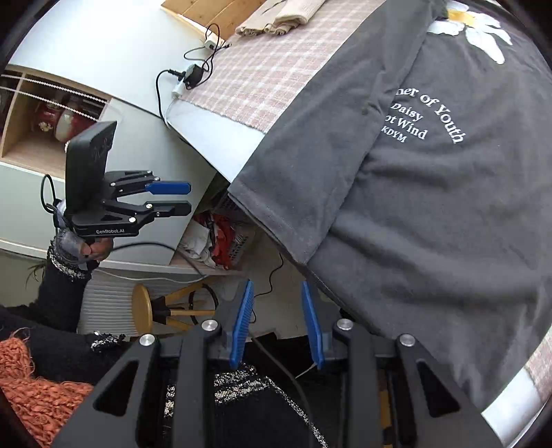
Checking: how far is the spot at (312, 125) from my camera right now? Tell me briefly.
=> Maybe 18 cm.
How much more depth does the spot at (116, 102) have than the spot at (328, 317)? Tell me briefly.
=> Looks like 31 cm.
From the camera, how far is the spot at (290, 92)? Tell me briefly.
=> The camera is 23 cm from the spot at (290, 92).
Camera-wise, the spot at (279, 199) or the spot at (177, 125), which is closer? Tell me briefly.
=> The spot at (279, 199), by the look of it.
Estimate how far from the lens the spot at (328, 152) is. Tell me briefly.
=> Roughly 17 cm from the viewpoint.
